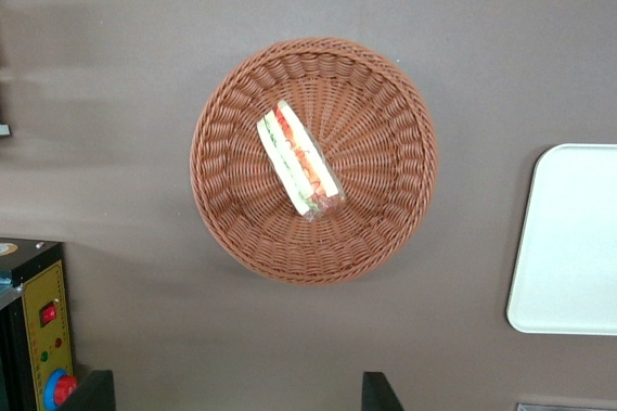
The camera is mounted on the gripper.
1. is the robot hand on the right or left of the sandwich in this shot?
Left.
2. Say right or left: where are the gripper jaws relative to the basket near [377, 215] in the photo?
Left.
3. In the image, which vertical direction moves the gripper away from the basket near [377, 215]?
Down.
